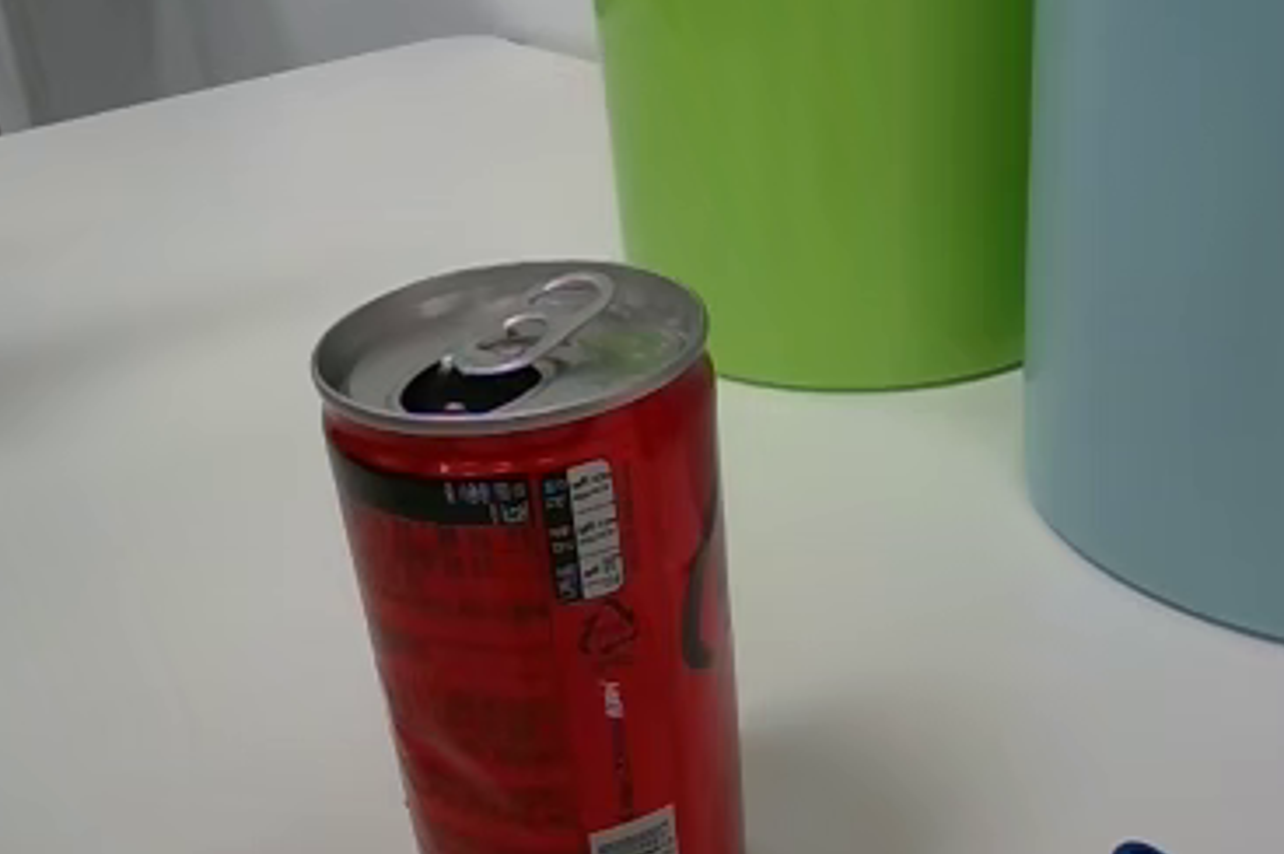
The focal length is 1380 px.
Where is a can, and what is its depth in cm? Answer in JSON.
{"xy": [533, 512], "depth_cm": 16.4}
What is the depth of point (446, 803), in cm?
19.4
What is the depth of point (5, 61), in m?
2.34
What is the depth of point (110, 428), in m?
0.42
